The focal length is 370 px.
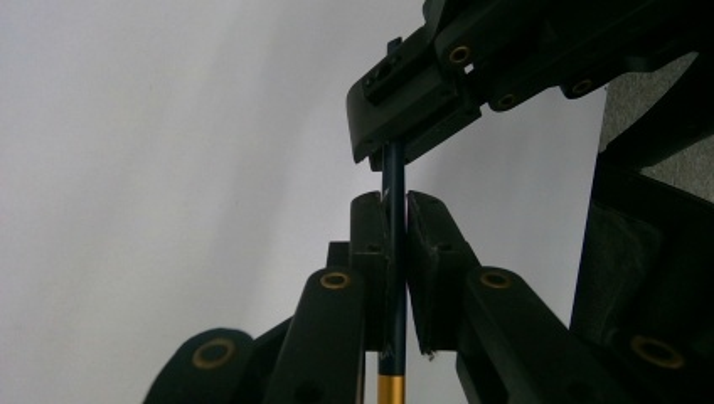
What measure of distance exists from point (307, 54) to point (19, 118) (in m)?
0.17

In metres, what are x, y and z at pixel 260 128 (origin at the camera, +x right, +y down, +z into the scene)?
(-0.057, -0.043, 0.214)

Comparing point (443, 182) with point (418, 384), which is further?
point (443, 182)

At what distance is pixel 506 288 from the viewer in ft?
0.22

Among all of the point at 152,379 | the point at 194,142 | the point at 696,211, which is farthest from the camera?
the point at 696,211

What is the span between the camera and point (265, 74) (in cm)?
22.1

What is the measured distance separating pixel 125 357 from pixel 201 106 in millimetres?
142

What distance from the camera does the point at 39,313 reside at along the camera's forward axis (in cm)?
19.0

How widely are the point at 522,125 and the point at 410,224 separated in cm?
16.3

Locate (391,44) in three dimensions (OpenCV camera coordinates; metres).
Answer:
(0.009, -0.042, 0.096)

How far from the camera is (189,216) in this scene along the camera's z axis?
203 millimetres

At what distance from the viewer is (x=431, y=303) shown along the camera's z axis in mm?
78

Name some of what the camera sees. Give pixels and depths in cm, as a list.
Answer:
- thin dark blue pen [393, 169]: 9.5 cm

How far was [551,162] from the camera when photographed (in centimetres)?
21.8

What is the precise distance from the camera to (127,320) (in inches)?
7.53

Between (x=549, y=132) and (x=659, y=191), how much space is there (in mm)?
237

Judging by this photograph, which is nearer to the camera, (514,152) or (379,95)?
(379,95)

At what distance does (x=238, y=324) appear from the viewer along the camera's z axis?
193mm
